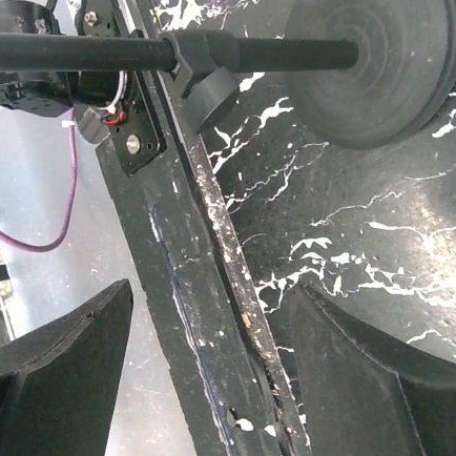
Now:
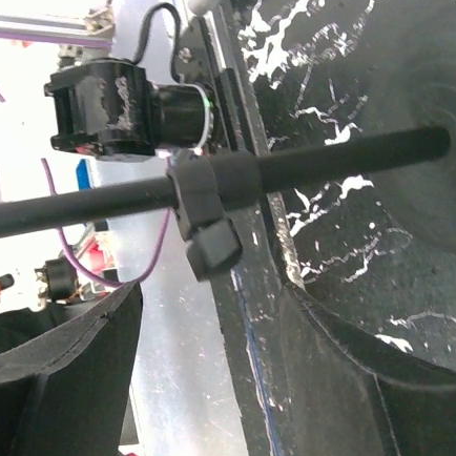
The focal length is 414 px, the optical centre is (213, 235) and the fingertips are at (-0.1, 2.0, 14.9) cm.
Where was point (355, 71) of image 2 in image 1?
[267, 16]
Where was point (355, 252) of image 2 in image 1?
[276, 173]
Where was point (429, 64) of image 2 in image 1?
out of view
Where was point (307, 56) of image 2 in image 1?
[221, 7]
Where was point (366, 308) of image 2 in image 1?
[289, 219]
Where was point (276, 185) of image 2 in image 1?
[247, 64]
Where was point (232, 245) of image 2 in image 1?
[231, 87]
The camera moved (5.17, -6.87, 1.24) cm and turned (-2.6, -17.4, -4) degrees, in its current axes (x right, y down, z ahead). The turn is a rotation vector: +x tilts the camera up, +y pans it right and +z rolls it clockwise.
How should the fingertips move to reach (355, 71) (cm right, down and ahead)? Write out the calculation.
In image 1: (267, 16)
Lens distortion: small
Corrected for the turn = (267, 16) rotated by (2.6, 17.4, 4) degrees = (427, -23)
Disparity in y = -23 - 71 = -94 px
Pixels from centre = -23 - 235 = -258 px
Depth = (focal length · move down - pixels from centre · move ahead) / disparity = (414 · (-6.87) - (-258) · 1.24) / (-94) = (-2844.18 - (-319.92)) / (-94) = -2524.26 / (-94) = 26.9 cm
Right of the camera = (x - centre x) · depth / focal length = (355 - 213) · 26.9 / 414 = 9.2 cm
Down from the camera = (y - centre y) · depth / focal length = (71 - 235) · 26.9 / 414 = -10.7 cm
Offset = (right, down, depth) - fingertips = (9.2, -10.7, 26.9) - (-0.1, 2.0, 14.9) = (9.3, -12.7, 12.0) cm
Between the fingers? no
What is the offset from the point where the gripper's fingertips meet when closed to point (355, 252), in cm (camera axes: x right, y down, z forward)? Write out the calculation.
In image 1: (276, 173)
Lens distortion: small
Corrected for the turn = (276, 173) rotated by (2.6, 17.4, 4) degrees = (422, 156)
Disparity in y = 156 - 252 = -96 px
Pixels from centre = 156 - 235 = -79 px
Depth = (focal length · move down - pixels from centre · move ahead) / disparity = (414 · (-6.87) - (-79) · 1.24) / (-96) = (-2844.18 - (-97.96)) / (-96) = -2746.22 / (-96) = 28.6 cm
Right of the camera = (x - centre x) · depth / focal length = (355 - 213) · 28.6 / 414 = 9.8 cm
Down from the camera = (y - centre y) · depth / focal length = (252 - 235) · 28.6 / 414 = 1.2 cm
Offset = (right, down, depth) - fingertips = (9.8, 1.2, 28.6) - (-0.1, 2.0, 14.9) = (9.9, -0.8, 13.7) cm
Between the fingers? no
